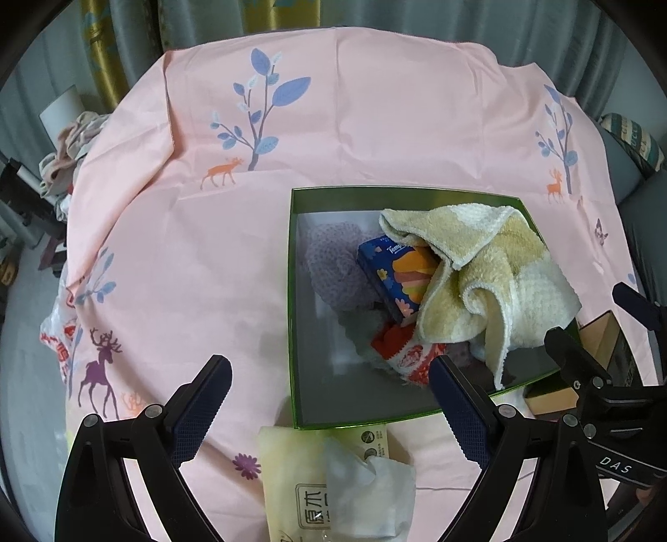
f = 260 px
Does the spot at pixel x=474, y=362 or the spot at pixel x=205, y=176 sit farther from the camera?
The spot at pixel x=205, y=176.
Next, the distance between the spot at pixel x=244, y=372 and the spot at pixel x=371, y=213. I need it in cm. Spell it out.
Twenty centimetres.
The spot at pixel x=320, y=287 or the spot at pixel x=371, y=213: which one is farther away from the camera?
The spot at pixel x=371, y=213.
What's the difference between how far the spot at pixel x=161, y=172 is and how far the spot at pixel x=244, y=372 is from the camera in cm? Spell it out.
Twelve centimetres.
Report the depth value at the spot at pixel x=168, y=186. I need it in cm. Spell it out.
Thirty-three centimetres.
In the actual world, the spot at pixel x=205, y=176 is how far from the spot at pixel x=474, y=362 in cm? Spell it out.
Forty-one centimetres.
